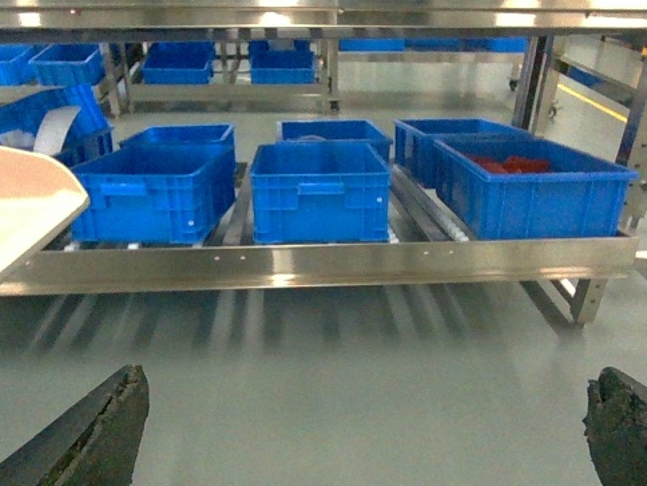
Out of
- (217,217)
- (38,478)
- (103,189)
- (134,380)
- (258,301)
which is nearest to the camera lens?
(38,478)

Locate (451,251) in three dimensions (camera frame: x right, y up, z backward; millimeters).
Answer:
(288, -19, -1217)

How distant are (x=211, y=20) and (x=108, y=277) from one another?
0.591 m

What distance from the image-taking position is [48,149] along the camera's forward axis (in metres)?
1.477

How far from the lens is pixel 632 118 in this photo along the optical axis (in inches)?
50.69

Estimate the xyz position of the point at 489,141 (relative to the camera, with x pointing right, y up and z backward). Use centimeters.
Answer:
(50.7, 30.9, -165.6)

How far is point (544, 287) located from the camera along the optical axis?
1.675 metres

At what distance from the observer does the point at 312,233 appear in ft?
4.091

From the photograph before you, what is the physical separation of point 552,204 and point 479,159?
432 mm

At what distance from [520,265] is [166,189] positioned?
829 mm

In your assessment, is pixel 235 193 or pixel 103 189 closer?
pixel 103 189

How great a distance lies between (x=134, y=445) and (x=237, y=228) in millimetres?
1220

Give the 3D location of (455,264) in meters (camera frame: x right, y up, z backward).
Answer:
(0.301, -0.050, -1.233)

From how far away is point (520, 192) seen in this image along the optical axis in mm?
1214

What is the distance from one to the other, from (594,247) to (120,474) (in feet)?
4.375

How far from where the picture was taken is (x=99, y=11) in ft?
3.091

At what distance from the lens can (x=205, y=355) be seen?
56.32 inches

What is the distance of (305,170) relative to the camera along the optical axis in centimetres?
154.8

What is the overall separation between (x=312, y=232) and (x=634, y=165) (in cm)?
79.7

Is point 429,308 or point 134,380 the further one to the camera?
point 429,308

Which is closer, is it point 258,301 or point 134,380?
point 134,380

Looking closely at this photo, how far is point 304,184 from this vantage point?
1.190 metres

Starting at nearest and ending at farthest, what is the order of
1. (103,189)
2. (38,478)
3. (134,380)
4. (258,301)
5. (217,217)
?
(38,478)
(134,380)
(103,189)
(217,217)
(258,301)
